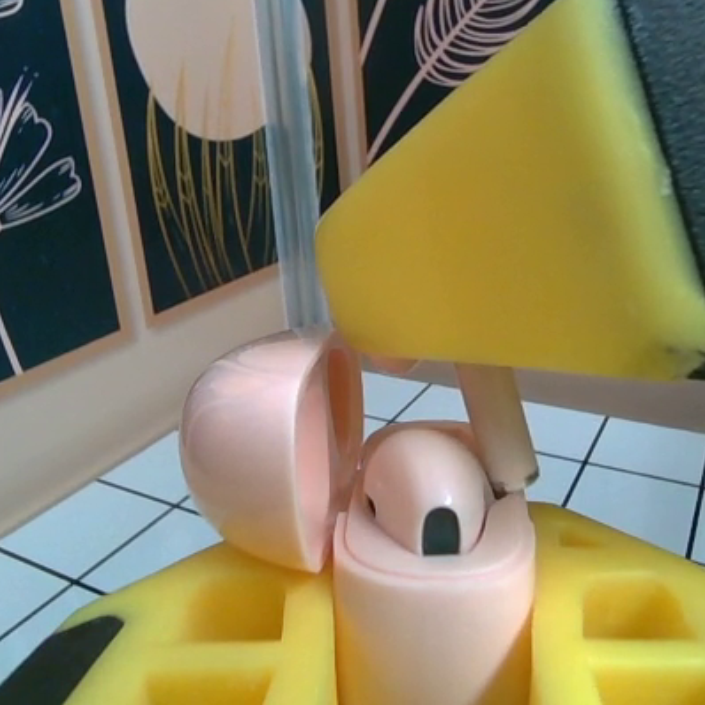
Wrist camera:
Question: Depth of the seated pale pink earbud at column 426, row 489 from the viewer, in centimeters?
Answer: I'd say 7.3cm.

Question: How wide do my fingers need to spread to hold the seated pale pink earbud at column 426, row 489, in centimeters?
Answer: Approximately 1.4cm.

